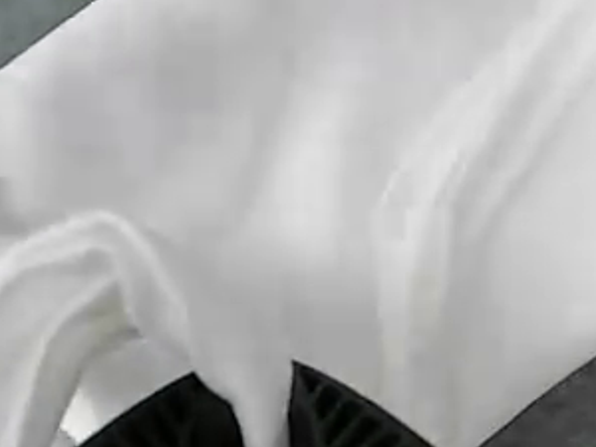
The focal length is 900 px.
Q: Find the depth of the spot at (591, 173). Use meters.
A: 0.213 meters
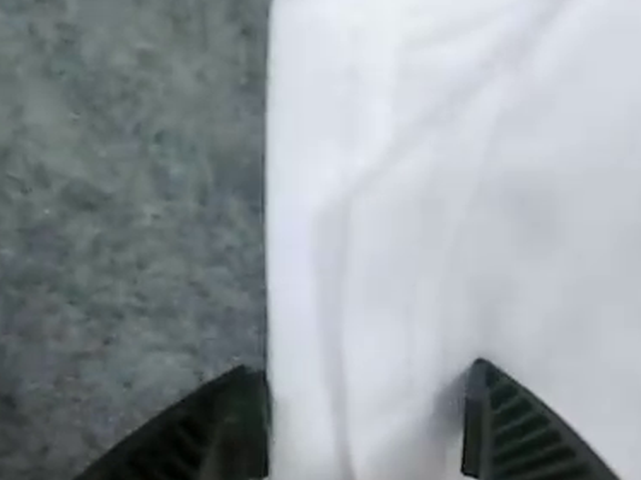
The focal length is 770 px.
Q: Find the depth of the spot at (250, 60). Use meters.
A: 0.093 meters
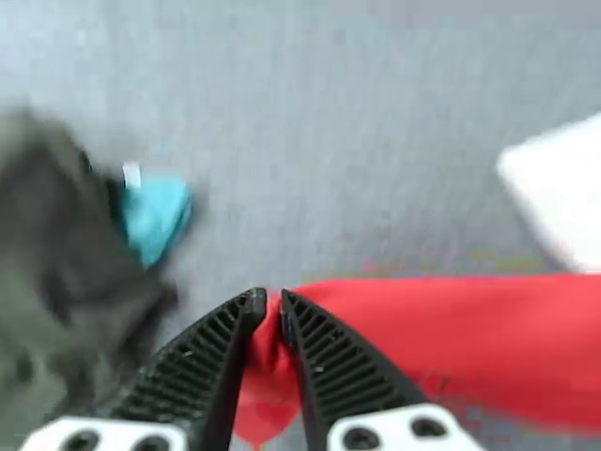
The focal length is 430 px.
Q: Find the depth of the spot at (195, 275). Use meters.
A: 0.335 meters
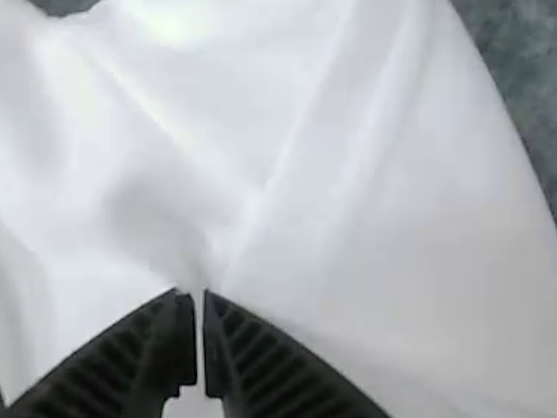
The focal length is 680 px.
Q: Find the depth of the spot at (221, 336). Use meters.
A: 0.111 meters
